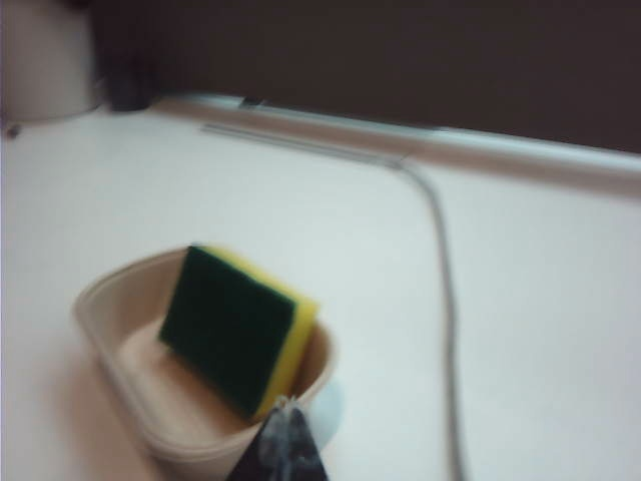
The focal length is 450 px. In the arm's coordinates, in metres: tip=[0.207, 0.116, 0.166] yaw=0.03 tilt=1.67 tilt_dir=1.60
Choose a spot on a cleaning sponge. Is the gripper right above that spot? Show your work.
Cleaning sponge: at (237, 327)
Going straight down, the gripper lands: below the picture
Offset right in the picture: about -0.054 m
Offset up in the picture: about 0.159 m
Picture right, in the arm's axes = (cos(yaw), sin(yaw)) = (cos(0.03), sin(0.03)) = (1.000, 0.030)
Picture up, in the arm's axes = (-sin(yaw), cos(yaw)) = (-0.030, 1.000)
Move = offset right * picture right + offset up * picture up = -0.054 * (1.000, 0.030) + 0.159 * (-0.030, 1.000) = (-0.059, 0.157) m
Goal = tip + move = (0.207, 0.116) + (-0.059, 0.157) = (0.148, 0.273) m
Distance to move = sqrt((-0.059)^2 + 0.157^2) = 0.168 m
Lined up (within 0.02 m)? 0.168 >= 0.02, so no
